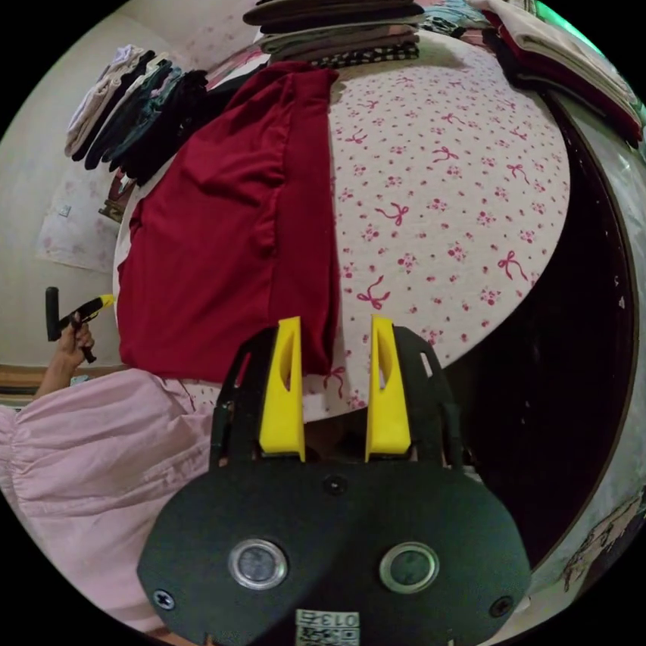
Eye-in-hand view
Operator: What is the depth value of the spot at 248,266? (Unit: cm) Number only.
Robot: 25.1
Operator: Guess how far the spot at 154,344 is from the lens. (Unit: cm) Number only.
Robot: 31.2
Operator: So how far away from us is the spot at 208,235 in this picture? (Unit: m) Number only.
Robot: 0.290
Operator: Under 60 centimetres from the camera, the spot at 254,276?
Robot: yes
